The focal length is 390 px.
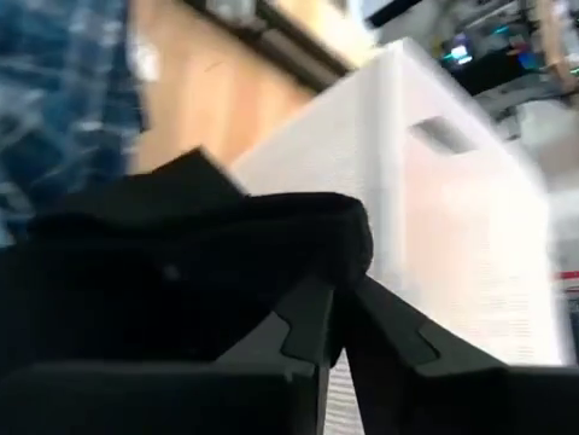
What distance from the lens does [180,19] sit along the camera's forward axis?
1.356ft

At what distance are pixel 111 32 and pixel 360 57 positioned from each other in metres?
0.479

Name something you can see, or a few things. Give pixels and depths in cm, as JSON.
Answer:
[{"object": "bin wall", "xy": [442, 242], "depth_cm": 49.3}]

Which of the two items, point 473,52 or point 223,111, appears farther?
point 473,52

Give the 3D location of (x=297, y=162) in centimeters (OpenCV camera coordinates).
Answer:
(0.6, -4.3, 30.8)

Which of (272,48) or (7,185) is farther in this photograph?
(272,48)

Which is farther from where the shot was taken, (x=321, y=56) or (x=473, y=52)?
(x=473, y=52)

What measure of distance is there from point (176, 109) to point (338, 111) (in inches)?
7.42

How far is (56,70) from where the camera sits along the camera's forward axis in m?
0.243

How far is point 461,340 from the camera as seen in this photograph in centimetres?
6.3

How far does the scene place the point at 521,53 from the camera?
2531mm

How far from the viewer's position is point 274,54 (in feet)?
1.652

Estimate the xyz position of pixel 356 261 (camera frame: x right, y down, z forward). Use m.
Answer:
(0.018, 0.012, 0.102)

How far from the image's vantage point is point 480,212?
1.531 ft

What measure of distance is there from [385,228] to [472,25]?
3.216 metres

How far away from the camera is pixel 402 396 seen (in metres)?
0.056

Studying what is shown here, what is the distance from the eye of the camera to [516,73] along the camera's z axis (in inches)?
103.16

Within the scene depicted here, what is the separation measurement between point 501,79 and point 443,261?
2.751 metres
